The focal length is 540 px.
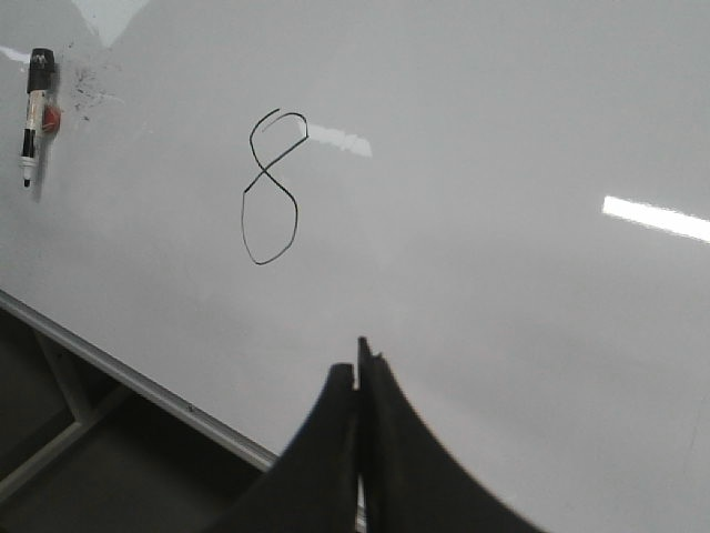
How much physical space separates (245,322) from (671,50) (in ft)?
1.207

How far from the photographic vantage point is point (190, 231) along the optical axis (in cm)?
50.6

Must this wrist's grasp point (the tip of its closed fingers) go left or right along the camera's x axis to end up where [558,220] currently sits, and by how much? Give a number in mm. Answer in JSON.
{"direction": "right", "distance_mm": 130}

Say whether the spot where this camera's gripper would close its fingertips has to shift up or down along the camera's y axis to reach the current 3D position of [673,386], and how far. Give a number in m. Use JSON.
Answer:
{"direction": "down", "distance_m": 0.047}

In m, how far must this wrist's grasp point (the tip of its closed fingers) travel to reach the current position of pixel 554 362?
0.277

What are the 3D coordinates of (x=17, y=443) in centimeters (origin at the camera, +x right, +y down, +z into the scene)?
(-68.0, 38.6, 112.1)

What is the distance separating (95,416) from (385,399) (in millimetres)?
1350

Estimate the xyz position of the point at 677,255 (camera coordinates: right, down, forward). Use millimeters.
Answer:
(191, 1, 323)

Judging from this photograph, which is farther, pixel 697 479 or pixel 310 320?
pixel 310 320

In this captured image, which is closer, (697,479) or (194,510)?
(697,479)

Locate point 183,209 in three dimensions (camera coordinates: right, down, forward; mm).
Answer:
(-156, -41, 509)

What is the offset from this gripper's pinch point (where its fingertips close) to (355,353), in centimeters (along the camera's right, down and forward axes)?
(0.0, 4.7, 31.3)

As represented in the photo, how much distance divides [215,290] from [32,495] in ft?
3.200

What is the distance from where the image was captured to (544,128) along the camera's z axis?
0.357 metres

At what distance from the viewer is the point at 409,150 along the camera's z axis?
15.86 inches

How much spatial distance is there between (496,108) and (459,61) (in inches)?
1.72

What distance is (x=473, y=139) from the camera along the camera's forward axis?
380 mm

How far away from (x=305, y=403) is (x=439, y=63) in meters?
0.285

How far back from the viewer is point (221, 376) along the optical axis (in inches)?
19.48

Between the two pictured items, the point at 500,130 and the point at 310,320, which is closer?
the point at 500,130

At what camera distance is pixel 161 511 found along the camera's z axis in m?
1.143

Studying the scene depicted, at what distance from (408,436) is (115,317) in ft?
1.750

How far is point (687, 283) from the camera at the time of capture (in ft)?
1.052

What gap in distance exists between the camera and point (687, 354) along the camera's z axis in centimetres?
32.2

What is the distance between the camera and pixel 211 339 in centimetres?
49.9

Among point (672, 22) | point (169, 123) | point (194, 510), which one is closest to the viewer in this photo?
point (672, 22)

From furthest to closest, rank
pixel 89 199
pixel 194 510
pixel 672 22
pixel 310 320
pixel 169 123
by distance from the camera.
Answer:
pixel 194 510 > pixel 89 199 > pixel 169 123 > pixel 310 320 > pixel 672 22
